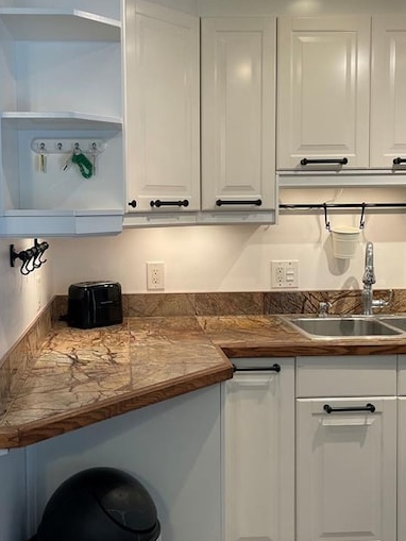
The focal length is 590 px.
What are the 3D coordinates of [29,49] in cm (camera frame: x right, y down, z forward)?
(-51, -64, 168)

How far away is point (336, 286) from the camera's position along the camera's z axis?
2852 millimetres

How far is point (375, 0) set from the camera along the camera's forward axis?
2.48 meters

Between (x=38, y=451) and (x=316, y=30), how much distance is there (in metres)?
1.94

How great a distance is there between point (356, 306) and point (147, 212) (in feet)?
3.82

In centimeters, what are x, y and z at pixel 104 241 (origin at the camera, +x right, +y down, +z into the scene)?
(-45, -13, 267)

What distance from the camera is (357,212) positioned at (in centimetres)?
284

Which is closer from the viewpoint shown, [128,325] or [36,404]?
[36,404]

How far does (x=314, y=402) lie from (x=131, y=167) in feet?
3.71

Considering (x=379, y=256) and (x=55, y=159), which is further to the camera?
(x=379, y=256)

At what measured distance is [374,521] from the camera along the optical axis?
2.34 meters

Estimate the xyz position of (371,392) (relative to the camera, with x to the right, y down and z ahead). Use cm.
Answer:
(63, 46, 229)

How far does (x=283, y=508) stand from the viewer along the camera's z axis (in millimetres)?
2290

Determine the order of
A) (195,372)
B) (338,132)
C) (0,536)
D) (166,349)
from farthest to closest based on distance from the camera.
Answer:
(338,132) > (166,349) > (195,372) > (0,536)

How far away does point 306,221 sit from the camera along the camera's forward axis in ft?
9.24

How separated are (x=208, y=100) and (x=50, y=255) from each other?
0.95 m

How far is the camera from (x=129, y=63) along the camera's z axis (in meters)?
2.18

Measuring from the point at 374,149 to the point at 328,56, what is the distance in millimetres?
428

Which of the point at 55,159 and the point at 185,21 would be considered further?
the point at 185,21

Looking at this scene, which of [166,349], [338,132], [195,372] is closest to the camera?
[195,372]

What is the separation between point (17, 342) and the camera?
1.69 metres

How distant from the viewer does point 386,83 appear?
8.20ft

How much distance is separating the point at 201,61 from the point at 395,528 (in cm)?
199
